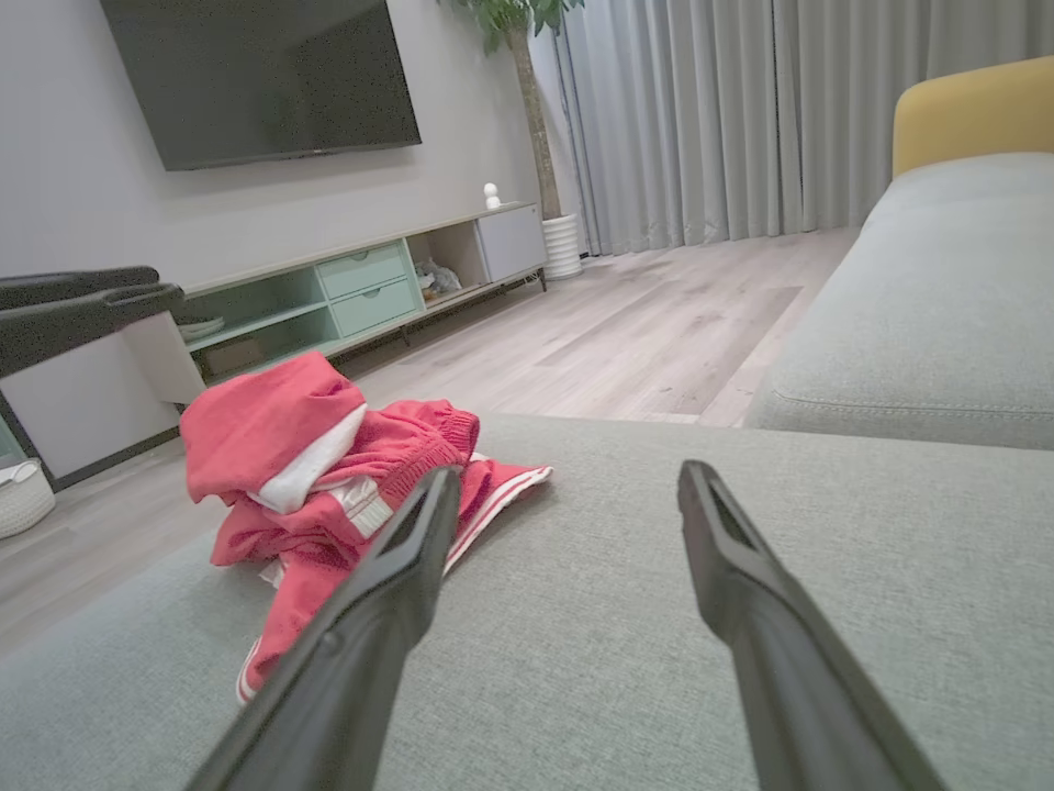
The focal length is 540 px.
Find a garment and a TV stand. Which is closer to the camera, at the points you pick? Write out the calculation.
Garment: at (313, 463), depth ~ 29.1 cm
TV stand: at (333, 300), depth ~ 207.4 cm
Compare the depths: 29.1 < 207.4
Closer: garment
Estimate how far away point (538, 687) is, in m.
0.220
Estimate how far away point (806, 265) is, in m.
2.468
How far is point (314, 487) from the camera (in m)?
0.288
